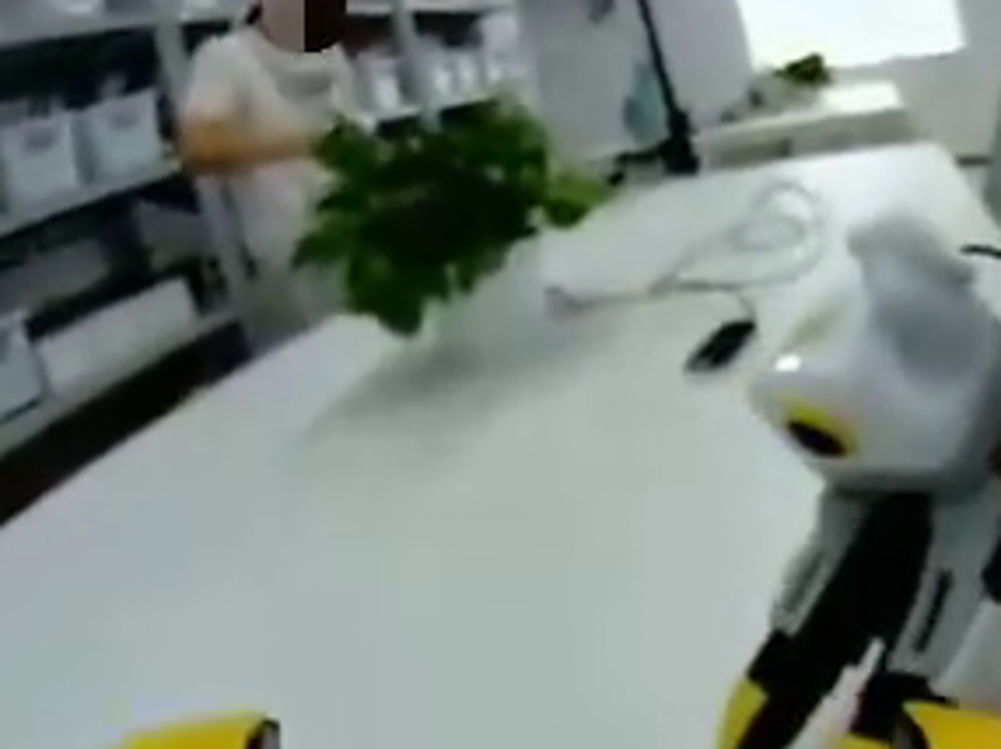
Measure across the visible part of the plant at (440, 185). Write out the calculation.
True size ≈ 28.1 cm
Edges: (320, 265), (532, 124)
Size in pixels = √((532 - 320)² + (265 - 124)²) = 255 px
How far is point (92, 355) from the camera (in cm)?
210.3
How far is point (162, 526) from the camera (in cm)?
64.6
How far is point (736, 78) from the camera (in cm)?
487.9
